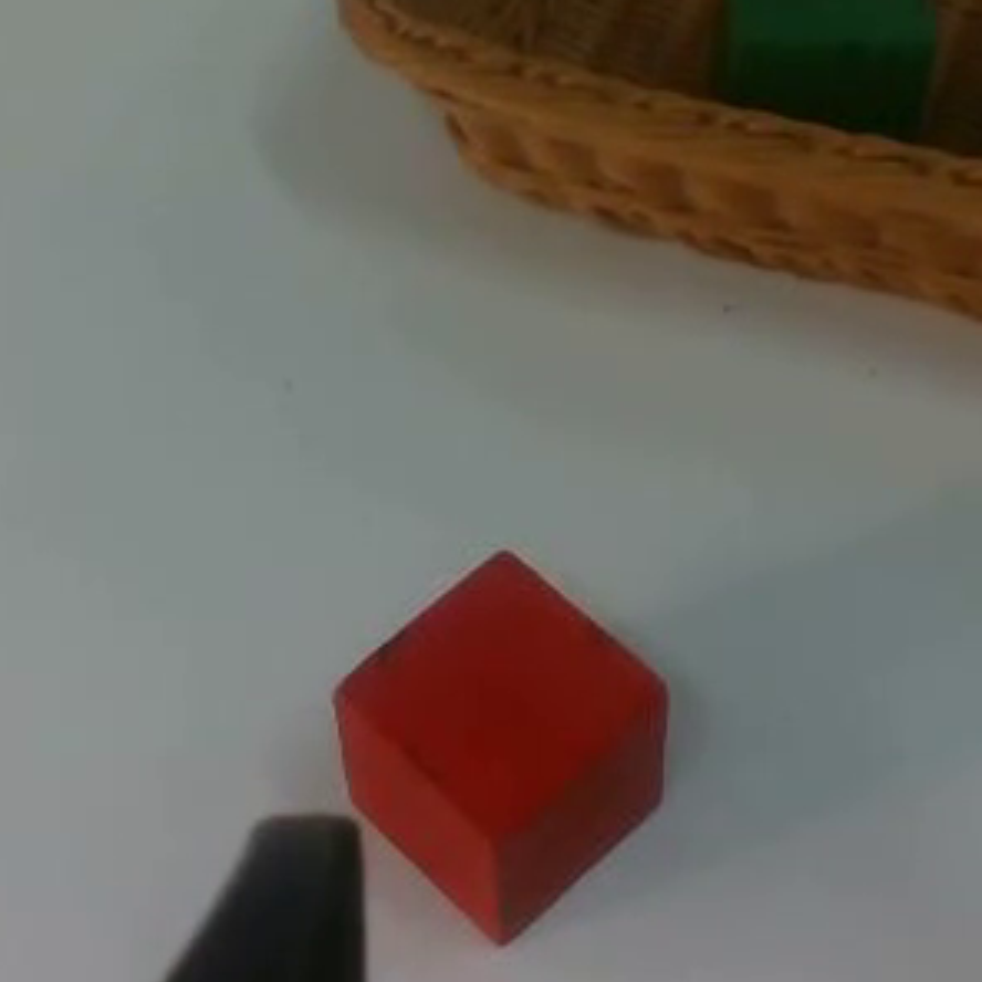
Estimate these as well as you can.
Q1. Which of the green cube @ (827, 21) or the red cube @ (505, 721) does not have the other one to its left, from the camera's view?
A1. The red cube.

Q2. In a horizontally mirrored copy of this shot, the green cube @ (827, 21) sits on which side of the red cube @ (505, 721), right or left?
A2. Left.

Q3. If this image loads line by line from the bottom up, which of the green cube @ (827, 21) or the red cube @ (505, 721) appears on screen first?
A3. The red cube.

